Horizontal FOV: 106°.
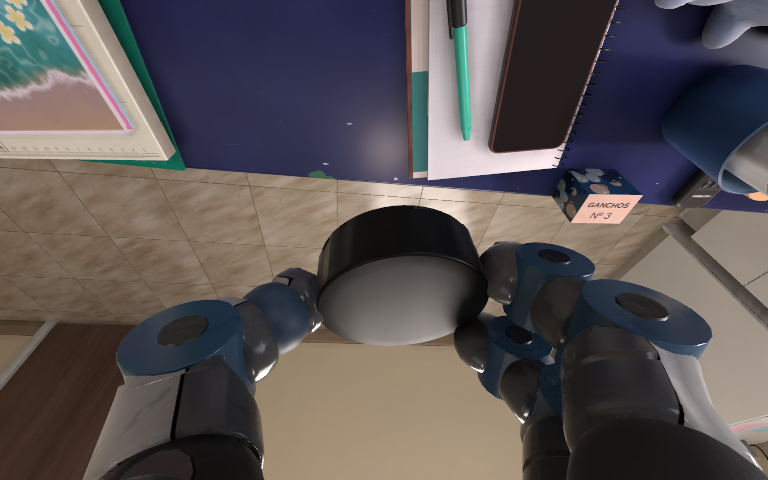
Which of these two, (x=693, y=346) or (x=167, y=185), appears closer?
(x=693, y=346)

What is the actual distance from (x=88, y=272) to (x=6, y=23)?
1999mm

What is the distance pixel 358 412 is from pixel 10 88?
1.974 meters

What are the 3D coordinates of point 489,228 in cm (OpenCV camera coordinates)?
(52.6, -5.7, 145.5)

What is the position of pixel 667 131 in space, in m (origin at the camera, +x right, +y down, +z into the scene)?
(0.284, -0.109, 0.292)

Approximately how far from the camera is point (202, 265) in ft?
5.253

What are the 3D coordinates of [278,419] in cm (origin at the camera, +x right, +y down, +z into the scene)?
(-62.7, 106.6, 173.3)

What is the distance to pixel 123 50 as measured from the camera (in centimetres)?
23.6

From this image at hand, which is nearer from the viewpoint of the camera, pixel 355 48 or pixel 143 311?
pixel 355 48

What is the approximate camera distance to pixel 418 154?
1.009 feet

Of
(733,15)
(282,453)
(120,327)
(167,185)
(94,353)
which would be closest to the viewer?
(733,15)

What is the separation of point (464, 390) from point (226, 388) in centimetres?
221.9

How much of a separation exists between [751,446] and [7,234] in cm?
383.5

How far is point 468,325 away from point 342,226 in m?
0.059

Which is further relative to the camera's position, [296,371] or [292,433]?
[296,371]

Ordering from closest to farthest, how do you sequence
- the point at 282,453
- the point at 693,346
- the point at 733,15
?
the point at 693,346 → the point at 733,15 → the point at 282,453

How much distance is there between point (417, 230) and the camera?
87 mm

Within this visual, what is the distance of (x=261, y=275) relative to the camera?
1677 millimetres

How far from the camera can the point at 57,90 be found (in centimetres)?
23.7

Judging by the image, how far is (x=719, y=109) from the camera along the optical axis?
0.244 meters

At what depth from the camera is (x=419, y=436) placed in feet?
5.745

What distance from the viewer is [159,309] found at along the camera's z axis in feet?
6.244

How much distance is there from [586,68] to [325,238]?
4.356 ft
